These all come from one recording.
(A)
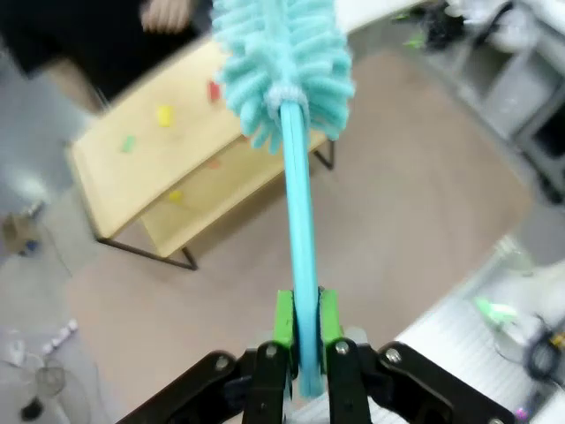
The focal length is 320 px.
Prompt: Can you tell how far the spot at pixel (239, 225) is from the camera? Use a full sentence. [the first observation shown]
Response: From where the picture was taken, the spot at pixel (239, 225) is about 73.6 cm away.

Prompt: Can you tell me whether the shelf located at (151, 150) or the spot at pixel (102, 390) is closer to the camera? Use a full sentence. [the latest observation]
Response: Out of the shelf located at (151, 150) and the spot at pixel (102, 390), closest to the camera is the shelf located at (151, 150).

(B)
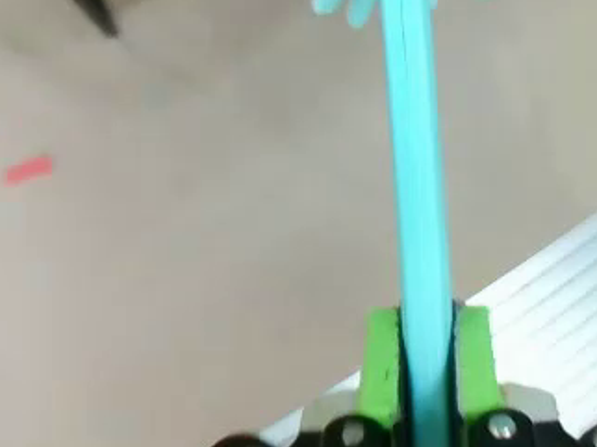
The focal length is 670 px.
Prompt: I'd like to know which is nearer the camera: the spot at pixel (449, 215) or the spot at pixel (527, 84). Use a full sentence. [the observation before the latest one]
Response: Of the spot at pixel (449, 215) and the spot at pixel (527, 84), the camera is closer to the spot at pixel (449, 215).

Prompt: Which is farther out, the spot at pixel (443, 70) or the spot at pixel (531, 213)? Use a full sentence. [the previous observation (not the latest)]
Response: Of the pair the spot at pixel (443, 70) and the spot at pixel (531, 213), the one farther out is the spot at pixel (443, 70).

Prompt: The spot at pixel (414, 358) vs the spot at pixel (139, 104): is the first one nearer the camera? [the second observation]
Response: yes

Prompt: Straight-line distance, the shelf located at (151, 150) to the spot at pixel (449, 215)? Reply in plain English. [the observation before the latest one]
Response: Straight-line distance, the shelf located at (151, 150) to the spot at pixel (449, 215): 64.2 cm.

